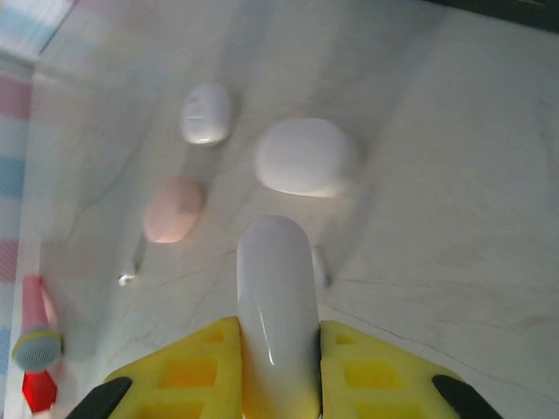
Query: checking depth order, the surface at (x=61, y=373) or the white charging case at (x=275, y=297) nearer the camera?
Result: white charging case at (x=275, y=297)
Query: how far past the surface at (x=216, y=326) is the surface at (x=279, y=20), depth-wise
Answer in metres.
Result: 0.151
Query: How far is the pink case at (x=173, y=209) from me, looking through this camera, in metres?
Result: 0.258
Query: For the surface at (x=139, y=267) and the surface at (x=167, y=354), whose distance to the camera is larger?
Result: surface at (x=139, y=267)
